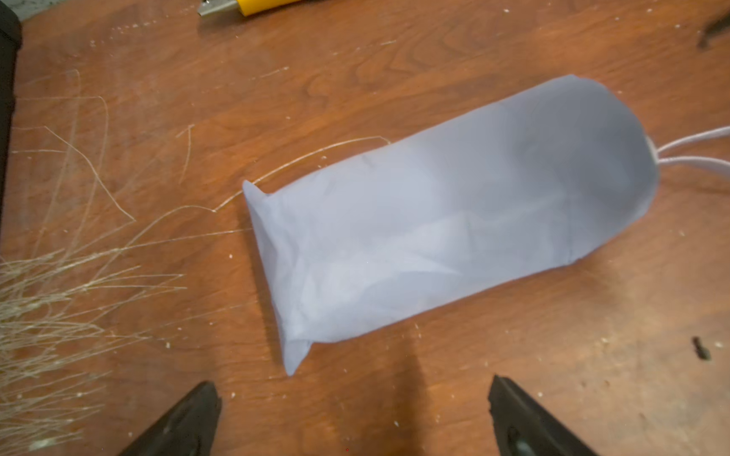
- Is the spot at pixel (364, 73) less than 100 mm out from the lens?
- No.
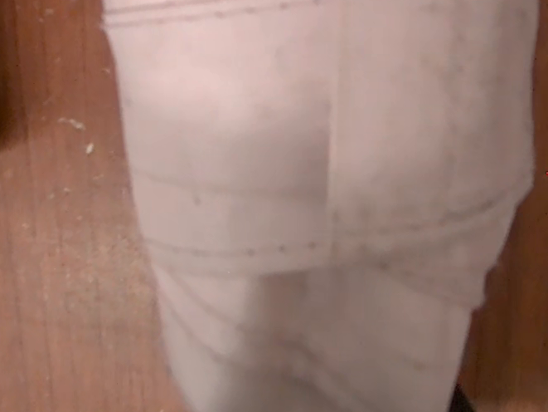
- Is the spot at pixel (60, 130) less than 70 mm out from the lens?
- No.
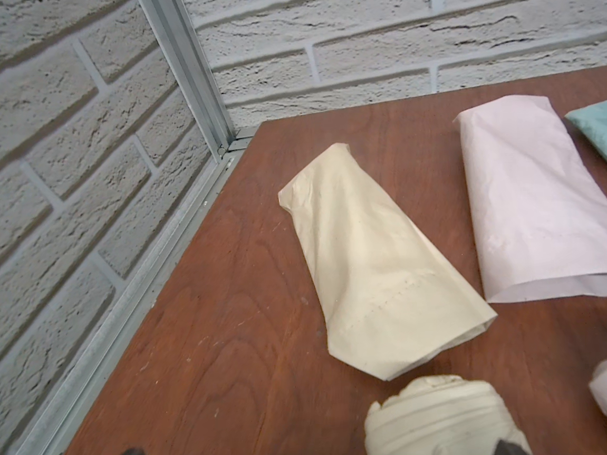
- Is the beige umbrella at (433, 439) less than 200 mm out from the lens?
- Yes.
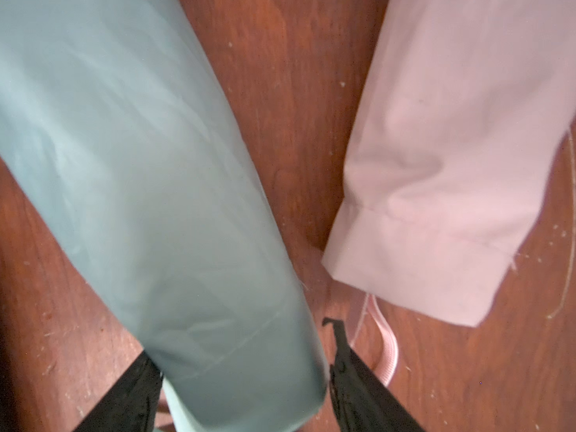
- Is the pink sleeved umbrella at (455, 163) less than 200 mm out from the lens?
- Yes.
